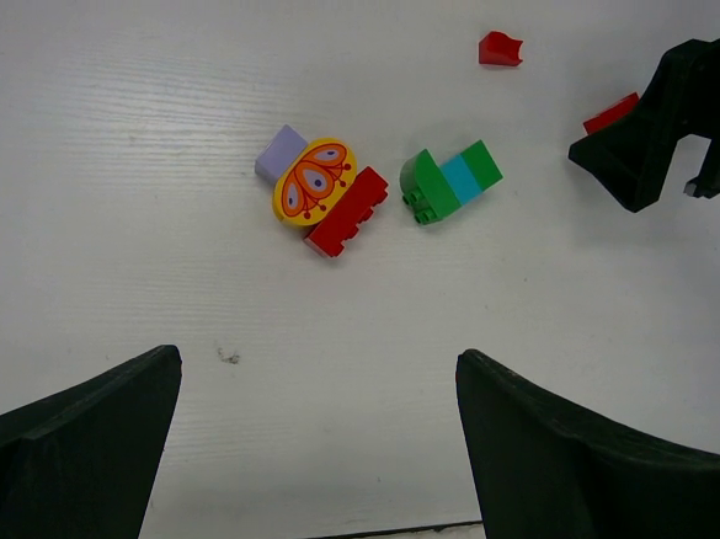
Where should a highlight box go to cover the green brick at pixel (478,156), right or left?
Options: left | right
right
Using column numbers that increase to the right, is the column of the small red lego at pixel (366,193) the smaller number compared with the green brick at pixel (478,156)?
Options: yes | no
yes
